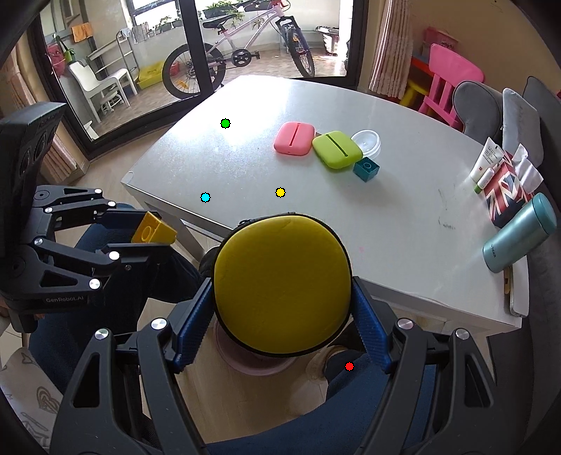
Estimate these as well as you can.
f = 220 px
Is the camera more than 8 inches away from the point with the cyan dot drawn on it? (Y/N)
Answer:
Y
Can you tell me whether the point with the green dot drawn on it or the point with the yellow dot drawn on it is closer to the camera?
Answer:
point with the yellow dot drawn on it
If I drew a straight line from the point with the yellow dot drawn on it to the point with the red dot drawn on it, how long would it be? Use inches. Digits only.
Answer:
10.6
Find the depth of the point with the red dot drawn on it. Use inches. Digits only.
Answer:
8.7
